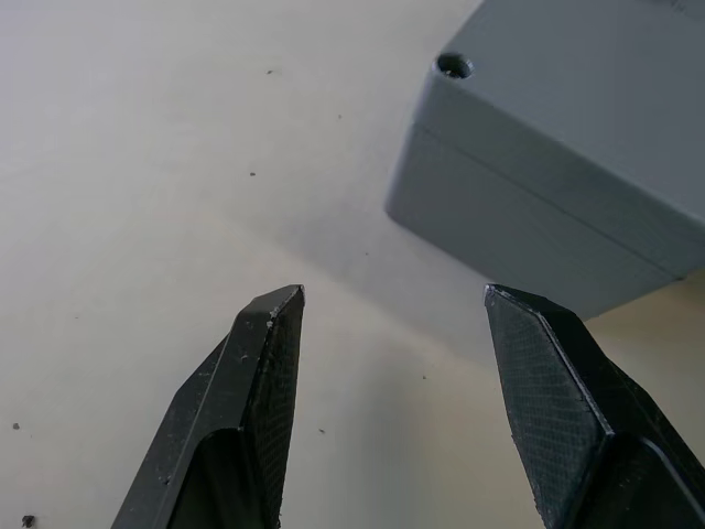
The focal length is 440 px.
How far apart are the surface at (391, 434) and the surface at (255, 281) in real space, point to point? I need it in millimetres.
around 56 mm
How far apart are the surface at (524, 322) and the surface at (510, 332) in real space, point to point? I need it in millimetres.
around 7 mm
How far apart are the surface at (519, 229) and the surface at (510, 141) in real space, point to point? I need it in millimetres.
around 28 mm
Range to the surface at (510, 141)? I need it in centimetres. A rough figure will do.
around 9 cm
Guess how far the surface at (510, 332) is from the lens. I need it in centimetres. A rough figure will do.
around 8 cm
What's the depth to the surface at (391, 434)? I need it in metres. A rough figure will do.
around 0.10 m
